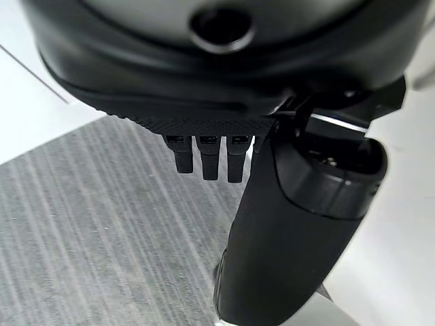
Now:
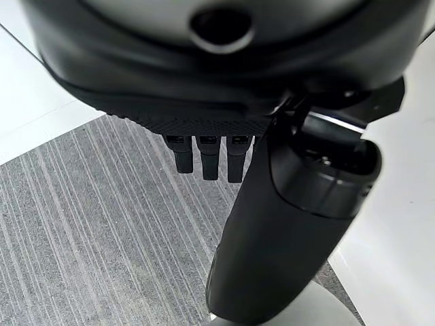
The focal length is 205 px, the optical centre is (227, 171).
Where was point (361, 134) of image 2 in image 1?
on the gripper
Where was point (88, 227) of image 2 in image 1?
[78, 233]
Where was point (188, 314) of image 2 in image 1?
[177, 319]
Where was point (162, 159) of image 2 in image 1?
[152, 166]
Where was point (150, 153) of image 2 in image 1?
[140, 160]
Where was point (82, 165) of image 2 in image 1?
[72, 171]
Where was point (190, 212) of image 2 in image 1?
[180, 219]
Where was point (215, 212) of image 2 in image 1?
[204, 219]
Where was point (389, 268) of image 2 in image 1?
[366, 278]
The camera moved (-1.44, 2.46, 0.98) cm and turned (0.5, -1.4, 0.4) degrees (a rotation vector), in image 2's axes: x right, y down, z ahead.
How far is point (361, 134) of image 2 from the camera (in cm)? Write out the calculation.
Same point in image 1: it moves with the camera, so can't triangulate
Depth by eye ≈ 5.6 cm
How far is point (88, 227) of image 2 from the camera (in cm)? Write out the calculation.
Same point in image 1: (78, 233)
Lens distortion: small
With the camera's turn undone = (78, 233) rotated by (-0.5, 1.4, -0.4) degrees = (86, 235)
Shift in y = 235 - 227 = 8 px, too small to triangulate
Depth by eye ≈ 55.3 cm
